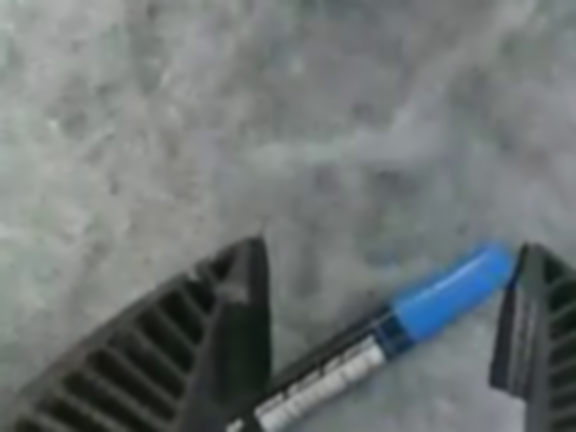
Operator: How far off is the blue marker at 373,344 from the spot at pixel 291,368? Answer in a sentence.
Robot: The segment joining the spot at pixel 291,368 and the blue marker at 373,344 has a length of 1.9 cm.
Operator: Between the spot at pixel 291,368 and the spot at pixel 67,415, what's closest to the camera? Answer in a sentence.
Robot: Comparing the spot at pixel 291,368 with the spot at pixel 67,415, the nearer to the camera is the spot at pixel 67,415.
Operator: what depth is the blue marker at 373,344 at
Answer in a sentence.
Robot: The blue marker at 373,344 has a depth from the camera of 21.1 cm.
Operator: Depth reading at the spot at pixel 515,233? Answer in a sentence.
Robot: The picture puts the spot at pixel 515,233 at a depth of 20.8 cm.
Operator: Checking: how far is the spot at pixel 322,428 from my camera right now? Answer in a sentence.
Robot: Relative to the camera, the spot at pixel 322,428 sits at a depth of 21.4 cm.
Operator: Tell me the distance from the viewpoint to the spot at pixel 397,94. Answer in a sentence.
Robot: From where the picture was taken, the spot at pixel 397,94 is about 21.8 cm away.
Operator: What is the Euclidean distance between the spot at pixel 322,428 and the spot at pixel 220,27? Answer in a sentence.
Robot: distance from the spot at pixel 322,428 to the spot at pixel 220,27 is roughly 9.2 cm
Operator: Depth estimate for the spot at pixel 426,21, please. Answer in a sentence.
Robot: The distance from the camera to the spot at pixel 426,21 is 21.9 cm.
